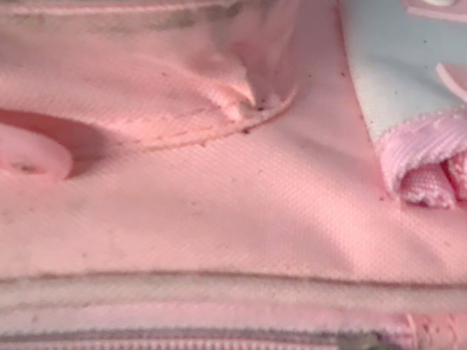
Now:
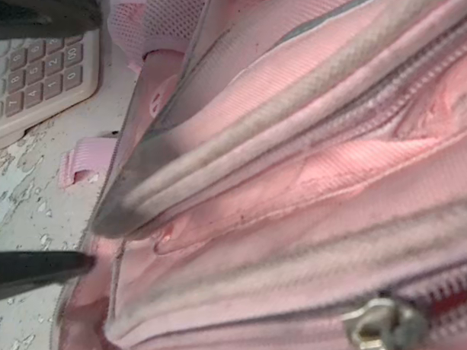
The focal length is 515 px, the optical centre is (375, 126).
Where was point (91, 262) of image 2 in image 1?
moved
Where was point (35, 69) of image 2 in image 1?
out of view
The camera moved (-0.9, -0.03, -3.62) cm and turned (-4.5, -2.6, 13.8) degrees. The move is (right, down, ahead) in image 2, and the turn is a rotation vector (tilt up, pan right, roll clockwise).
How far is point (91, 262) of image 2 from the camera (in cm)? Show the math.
In image 1: it moved, so can't triangulate
Depth ≈ 16.3 cm
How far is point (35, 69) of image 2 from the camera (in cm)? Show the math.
In image 1: out of view, so can't triangulate
Depth ≈ 41.4 cm
